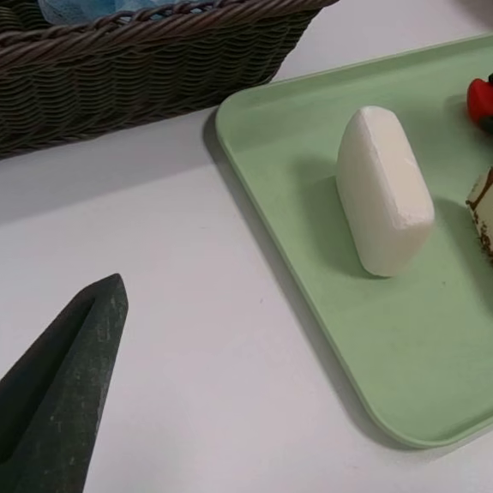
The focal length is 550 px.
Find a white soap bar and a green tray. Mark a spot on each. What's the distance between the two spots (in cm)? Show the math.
White soap bar: at (380, 181), depth ≈ 29.7 cm
Green tray: at (448, 367), depth ≈ 31.3 cm
Gap across the image ≈ 11.0 cm
Depth gap = 31.3 - 29.7 = 1.6 cm
Total distance = √(gap across the image² + depth gap²) = √(11.0² + 1.6²) = 11.1 cm
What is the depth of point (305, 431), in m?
0.288
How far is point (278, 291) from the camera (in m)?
0.325
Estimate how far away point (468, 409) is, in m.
0.302
